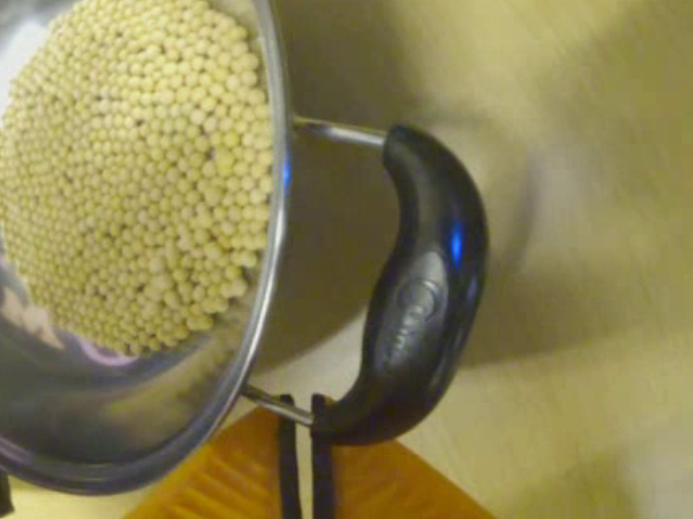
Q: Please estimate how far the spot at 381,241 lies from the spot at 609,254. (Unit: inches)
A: 3.2 inches
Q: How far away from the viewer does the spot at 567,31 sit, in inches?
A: 5.8 inches
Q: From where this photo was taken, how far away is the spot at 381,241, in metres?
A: 0.183 metres
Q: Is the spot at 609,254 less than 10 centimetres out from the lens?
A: no
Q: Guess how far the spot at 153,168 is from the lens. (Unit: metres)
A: 0.202 metres
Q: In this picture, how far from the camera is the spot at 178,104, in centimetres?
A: 19.4 centimetres
